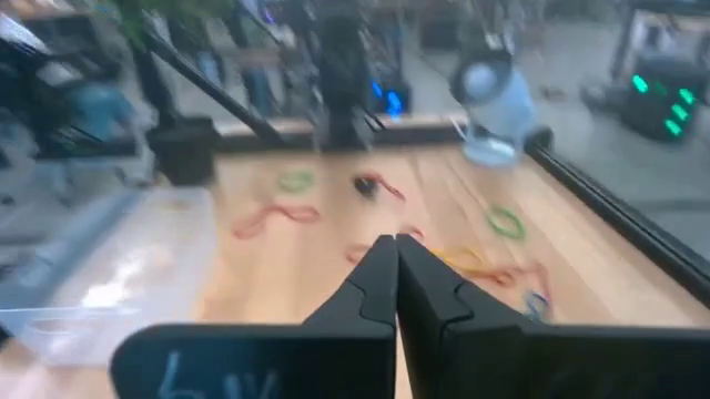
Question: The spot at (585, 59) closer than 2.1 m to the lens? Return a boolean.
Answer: false

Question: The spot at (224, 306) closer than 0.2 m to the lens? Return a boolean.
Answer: false

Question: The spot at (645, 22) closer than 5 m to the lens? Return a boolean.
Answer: true

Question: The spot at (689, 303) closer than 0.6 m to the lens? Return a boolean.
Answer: true

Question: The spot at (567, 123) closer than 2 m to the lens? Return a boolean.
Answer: false

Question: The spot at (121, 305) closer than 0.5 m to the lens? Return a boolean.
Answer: true

